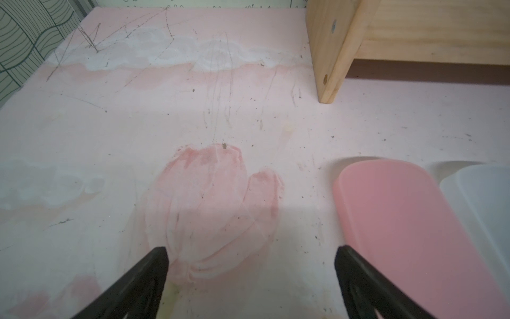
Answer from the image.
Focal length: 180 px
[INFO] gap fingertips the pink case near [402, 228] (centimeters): 12.0
